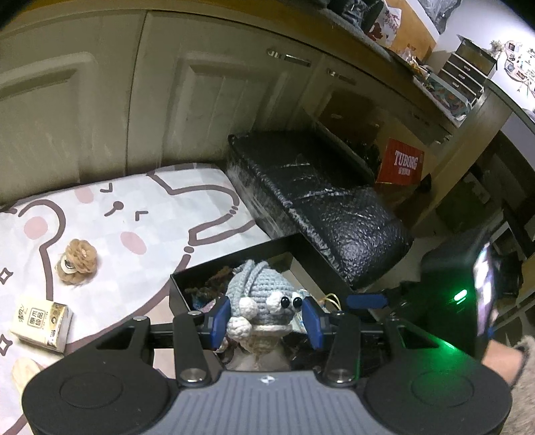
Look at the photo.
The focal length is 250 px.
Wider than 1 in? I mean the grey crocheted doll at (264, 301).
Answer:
yes
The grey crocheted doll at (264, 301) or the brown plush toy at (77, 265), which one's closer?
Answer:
grey crocheted doll
